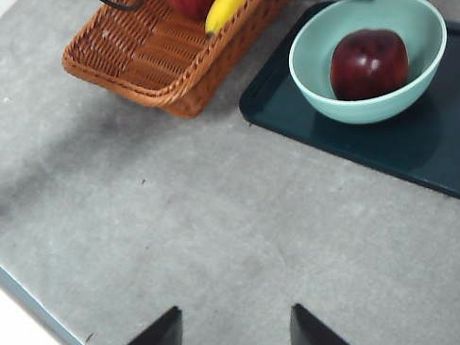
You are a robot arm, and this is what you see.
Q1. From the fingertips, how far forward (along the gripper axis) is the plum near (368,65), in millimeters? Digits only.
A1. 245

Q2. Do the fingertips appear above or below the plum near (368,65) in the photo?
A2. below

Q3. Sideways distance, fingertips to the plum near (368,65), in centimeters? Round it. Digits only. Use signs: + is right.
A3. +10

